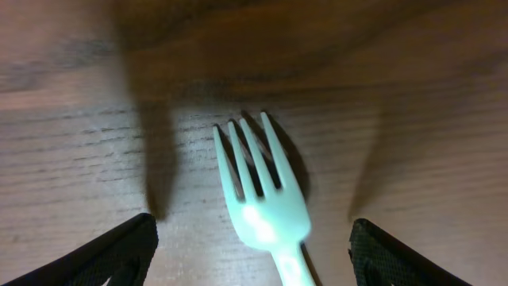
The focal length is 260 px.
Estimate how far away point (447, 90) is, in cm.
7.5
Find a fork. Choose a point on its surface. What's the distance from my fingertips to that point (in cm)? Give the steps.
Where the fingertips would meet: at (251, 236), depth ≈ 9.5 cm
Fork: at (271, 219), depth ≈ 8.5 cm
Forward = object depth - fingertip depth = 8.5 - 9.5 = -1.0 cm
Right of the fingertips ≈ 0.7 cm
Down from the fingertips ≈ -0.9 cm
Straight-line distance = √(forward² + right² + down²) = √((-1.0)² + 0.7² + (-0.9)²) = 1.5 cm
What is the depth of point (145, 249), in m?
0.090
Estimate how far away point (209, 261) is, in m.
0.115
